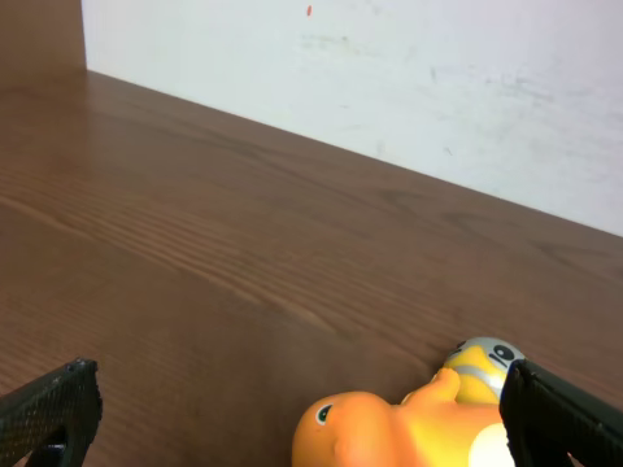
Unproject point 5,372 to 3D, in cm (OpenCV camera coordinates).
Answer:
(-18.9, 8.6, 25.0)

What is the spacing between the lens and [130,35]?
2.120 ft

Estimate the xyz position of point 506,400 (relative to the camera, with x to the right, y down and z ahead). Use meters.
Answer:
(0.042, 0.036, 0.092)

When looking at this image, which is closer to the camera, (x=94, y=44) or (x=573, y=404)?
(x=573, y=404)

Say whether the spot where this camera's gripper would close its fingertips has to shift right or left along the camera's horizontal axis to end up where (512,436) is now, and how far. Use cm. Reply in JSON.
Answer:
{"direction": "right", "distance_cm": 4.7}

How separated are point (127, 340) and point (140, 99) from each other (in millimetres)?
469

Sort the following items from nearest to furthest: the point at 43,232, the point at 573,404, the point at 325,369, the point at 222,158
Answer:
the point at 573,404 → the point at 325,369 → the point at 43,232 → the point at 222,158

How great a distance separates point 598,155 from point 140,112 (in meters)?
0.62

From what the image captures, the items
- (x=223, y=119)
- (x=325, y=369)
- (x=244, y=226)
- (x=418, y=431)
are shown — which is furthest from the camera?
(x=223, y=119)

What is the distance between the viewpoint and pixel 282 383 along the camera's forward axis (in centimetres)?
28.8

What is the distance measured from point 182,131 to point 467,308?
424 mm

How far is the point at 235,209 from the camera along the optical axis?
1.467ft

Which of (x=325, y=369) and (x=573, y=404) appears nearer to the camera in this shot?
(x=573, y=404)

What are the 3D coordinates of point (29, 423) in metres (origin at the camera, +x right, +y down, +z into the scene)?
(-0.051, 0.034, 0.073)

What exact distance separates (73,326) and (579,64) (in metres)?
0.59

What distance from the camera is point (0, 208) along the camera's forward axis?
1.216 ft

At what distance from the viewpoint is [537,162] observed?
1.858 ft

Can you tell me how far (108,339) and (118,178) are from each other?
0.22 metres

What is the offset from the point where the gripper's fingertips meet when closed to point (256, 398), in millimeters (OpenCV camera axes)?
(-32, 74, 179)

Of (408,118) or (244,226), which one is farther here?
(408,118)

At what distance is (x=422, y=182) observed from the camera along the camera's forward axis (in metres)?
0.59

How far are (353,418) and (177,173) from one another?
367 mm

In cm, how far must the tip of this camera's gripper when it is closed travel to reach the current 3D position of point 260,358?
21.5

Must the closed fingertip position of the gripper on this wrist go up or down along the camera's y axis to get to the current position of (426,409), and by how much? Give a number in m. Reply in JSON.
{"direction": "down", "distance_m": 0.061}

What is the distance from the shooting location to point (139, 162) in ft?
1.59

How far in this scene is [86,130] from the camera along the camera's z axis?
20.56 inches

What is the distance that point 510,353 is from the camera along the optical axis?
10.72 inches
